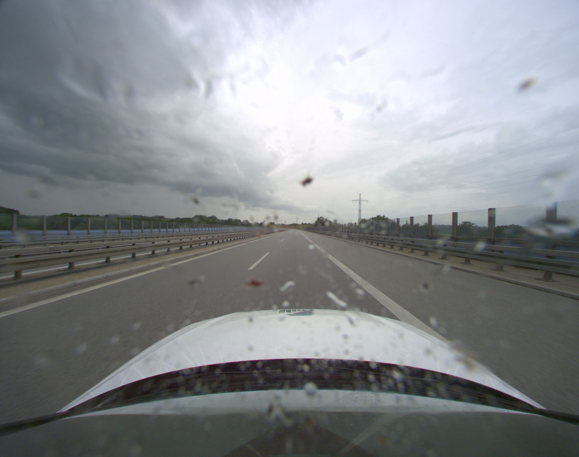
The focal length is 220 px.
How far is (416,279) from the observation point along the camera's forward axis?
6267 millimetres

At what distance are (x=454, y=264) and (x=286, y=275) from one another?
641cm

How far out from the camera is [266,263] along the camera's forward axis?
9547mm

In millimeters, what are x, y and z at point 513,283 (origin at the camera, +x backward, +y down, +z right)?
(-5794, 1482, 5877)

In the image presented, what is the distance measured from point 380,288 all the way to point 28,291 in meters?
8.46

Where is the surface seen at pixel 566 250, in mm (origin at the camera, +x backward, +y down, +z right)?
(-5377, 573, 6785)

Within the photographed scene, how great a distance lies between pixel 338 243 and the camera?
21266 millimetres

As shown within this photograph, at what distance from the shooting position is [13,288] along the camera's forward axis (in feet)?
17.0

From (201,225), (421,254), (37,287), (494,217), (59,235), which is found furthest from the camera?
(201,225)

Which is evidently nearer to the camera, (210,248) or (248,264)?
(248,264)

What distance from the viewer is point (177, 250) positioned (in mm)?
13442

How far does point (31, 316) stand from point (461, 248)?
1219cm

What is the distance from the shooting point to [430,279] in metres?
6.29

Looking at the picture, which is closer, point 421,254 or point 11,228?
point 421,254

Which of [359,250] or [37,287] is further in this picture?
[359,250]

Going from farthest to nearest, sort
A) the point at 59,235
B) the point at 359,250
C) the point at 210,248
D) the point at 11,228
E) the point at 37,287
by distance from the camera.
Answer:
the point at 59,235
the point at 11,228
the point at 210,248
the point at 359,250
the point at 37,287

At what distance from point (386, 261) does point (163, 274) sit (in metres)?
8.94

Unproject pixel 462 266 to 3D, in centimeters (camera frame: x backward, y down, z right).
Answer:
(-789, 141, 617)

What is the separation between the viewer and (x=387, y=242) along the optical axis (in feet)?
49.8

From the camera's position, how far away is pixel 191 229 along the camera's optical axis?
45.8 metres

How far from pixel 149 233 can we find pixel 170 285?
107 feet

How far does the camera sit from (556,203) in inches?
264

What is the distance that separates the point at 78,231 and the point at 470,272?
31.6 metres
